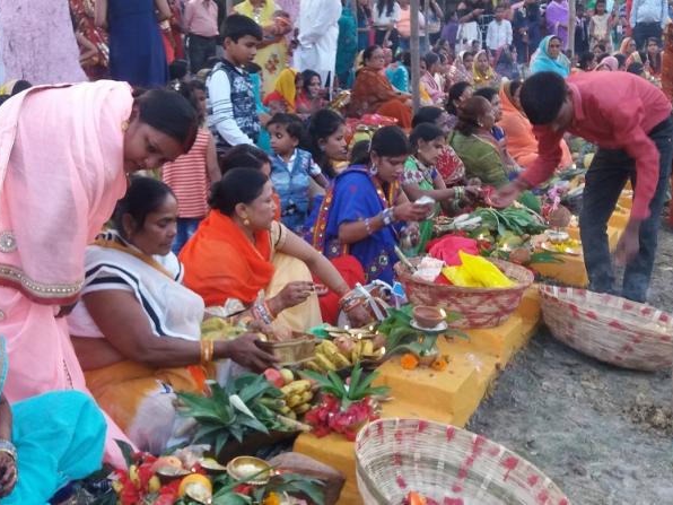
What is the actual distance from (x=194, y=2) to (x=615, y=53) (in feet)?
32.8

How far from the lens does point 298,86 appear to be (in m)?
8.83

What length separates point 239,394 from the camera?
122 inches

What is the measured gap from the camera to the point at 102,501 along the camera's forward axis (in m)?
2.65

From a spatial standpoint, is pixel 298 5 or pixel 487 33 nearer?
pixel 298 5

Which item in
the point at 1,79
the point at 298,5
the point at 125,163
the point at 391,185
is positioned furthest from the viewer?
the point at 298,5

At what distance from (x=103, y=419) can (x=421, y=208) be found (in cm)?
240

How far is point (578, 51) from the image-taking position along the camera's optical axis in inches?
687

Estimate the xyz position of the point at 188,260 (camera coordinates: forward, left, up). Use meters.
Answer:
(3.89, 0.71, -0.04)

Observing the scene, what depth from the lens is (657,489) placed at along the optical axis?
10.8 feet

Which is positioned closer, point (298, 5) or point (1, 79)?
point (1, 79)

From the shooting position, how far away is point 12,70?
576 cm

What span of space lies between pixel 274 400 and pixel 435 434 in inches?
24.7

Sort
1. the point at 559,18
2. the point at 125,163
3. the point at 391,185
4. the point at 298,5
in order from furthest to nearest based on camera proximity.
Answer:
the point at 559,18
the point at 298,5
the point at 391,185
the point at 125,163

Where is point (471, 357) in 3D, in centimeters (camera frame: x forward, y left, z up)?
(389, -64, -50)

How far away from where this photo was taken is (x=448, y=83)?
495 inches

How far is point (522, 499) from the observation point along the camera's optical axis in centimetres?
287

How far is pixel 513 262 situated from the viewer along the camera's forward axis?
198 inches

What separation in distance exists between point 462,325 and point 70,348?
1946 mm

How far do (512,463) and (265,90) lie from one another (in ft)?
22.2

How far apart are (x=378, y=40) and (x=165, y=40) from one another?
6.93 metres

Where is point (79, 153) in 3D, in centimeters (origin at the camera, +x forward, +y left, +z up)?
(265, 85, 33)

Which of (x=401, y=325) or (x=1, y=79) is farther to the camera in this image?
(x=1, y=79)
